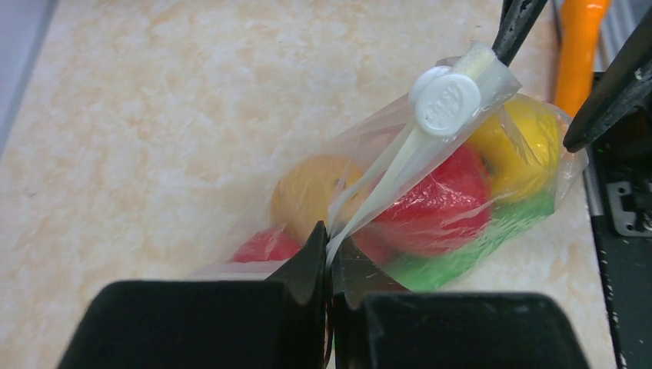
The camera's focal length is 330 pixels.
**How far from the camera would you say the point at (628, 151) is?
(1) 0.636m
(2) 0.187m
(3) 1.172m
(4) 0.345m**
4

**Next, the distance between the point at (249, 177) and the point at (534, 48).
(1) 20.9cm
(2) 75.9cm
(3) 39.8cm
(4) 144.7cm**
3

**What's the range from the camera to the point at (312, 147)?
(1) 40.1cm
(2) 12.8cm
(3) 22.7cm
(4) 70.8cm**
1

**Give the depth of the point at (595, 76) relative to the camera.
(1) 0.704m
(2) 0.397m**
2

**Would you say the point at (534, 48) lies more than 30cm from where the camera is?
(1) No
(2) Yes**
2

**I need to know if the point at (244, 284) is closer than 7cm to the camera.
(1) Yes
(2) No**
1

